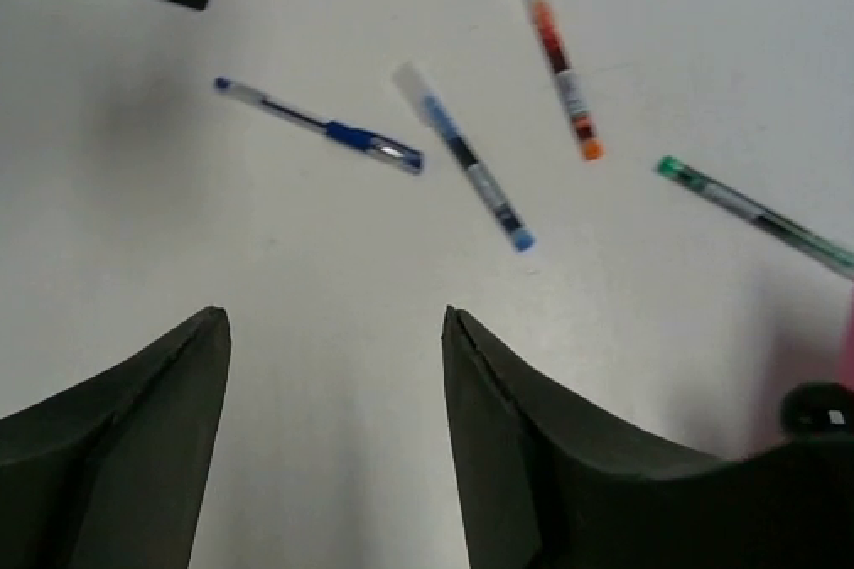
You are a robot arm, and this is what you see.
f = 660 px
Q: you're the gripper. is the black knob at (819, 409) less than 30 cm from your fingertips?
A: Yes
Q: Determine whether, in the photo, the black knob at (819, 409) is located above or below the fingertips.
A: Below
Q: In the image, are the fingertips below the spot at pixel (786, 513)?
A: No
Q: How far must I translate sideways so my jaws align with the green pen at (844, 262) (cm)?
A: 26.6 to the right
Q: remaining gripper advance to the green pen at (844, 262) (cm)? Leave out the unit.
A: 13.9
